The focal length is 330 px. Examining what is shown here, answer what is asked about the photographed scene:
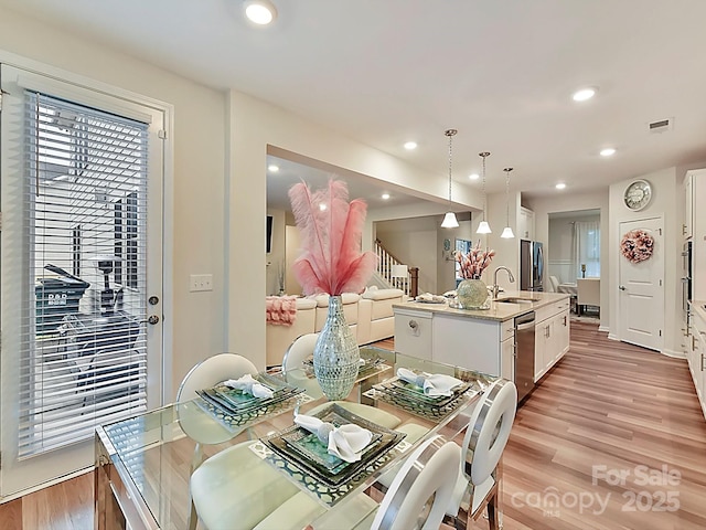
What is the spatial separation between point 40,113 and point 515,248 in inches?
254

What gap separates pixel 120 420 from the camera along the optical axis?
4.48 ft

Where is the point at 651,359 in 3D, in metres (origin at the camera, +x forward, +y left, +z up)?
(4.46, -4.05, -1.28)

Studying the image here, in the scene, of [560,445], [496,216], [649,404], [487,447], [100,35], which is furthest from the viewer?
[496,216]

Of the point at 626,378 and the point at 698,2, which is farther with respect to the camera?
the point at 626,378

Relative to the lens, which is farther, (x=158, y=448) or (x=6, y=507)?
(x=6, y=507)

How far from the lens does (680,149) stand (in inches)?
154

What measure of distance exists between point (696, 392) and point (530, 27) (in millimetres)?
3765

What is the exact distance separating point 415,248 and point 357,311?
5.35 metres

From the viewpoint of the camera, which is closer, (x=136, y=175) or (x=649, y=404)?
(x=136, y=175)

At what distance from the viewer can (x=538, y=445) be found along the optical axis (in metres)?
2.36

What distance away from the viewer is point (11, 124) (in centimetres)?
175

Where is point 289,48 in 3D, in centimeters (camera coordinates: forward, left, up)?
(207, 40, 137)

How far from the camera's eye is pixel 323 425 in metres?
1.10

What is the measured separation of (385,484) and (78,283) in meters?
2.02

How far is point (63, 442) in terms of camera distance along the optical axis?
1.90 metres

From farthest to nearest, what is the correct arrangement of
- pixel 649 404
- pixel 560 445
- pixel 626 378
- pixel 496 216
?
pixel 496 216 → pixel 626 378 → pixel 649 404 → pixel 560 445

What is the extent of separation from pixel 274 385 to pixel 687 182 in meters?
5.30

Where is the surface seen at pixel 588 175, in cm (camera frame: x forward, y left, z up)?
(504, -362, 138)

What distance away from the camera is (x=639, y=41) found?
6.47 ft

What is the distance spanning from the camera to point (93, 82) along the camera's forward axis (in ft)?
6.48

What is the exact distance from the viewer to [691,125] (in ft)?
10.5

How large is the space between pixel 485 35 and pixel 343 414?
2197mm
